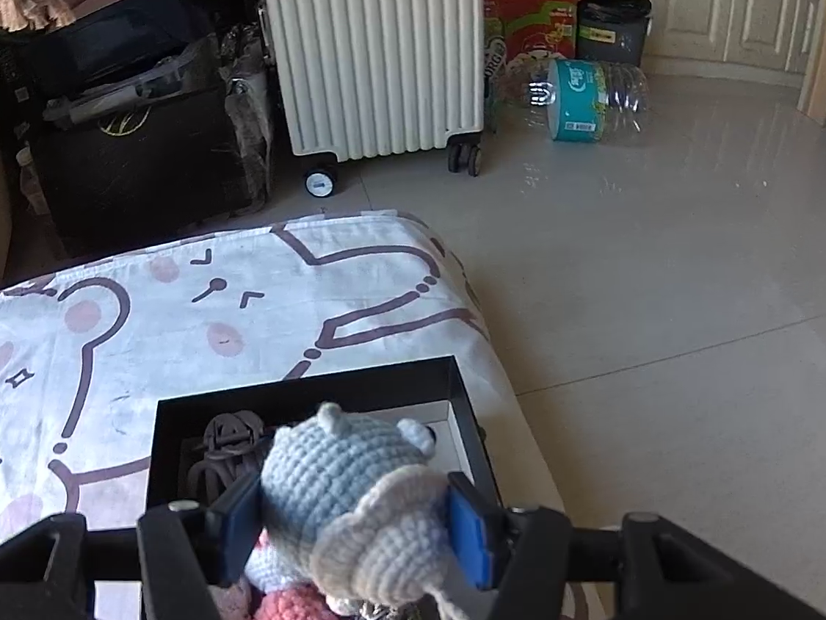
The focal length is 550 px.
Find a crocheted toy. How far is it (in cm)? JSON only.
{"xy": [352, 500], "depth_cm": 11.7}
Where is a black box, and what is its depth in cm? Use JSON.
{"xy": [426, 391], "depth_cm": 37.0}
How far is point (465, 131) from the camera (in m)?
0.896
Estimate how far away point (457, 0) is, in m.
0.720
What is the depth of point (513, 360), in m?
0.654
